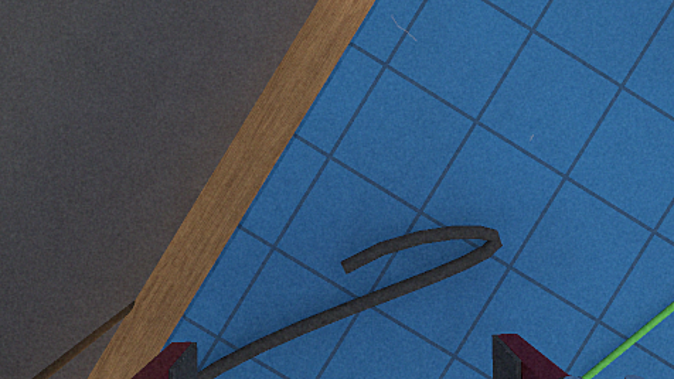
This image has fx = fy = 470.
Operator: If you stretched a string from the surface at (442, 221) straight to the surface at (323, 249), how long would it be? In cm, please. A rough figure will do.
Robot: approximately 6 centimetres
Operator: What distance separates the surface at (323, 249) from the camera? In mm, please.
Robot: approximately 218 millimetres
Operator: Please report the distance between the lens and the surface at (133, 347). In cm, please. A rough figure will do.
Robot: approximately 89 centimetres
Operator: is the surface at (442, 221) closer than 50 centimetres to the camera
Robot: yes
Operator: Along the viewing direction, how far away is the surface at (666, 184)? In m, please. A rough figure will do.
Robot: approximately 0.22 metres
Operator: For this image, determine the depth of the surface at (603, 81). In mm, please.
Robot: approximately 214 millimetres
